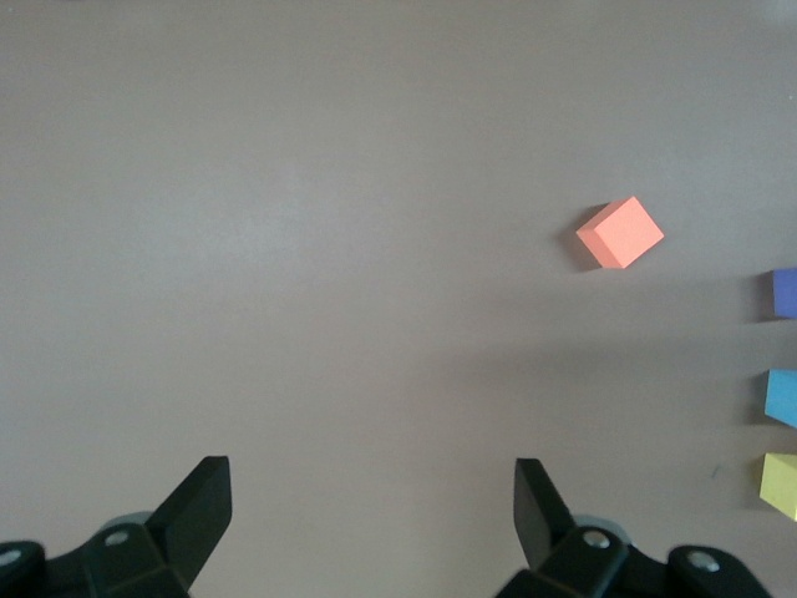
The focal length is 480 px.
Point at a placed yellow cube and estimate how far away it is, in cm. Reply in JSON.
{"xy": [778, 480], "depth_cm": 62.2}
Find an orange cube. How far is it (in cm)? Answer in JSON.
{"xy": [620, 231], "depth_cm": 56.2}
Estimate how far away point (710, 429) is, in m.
0.65
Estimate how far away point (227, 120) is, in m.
0.62
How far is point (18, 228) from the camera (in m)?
0.64
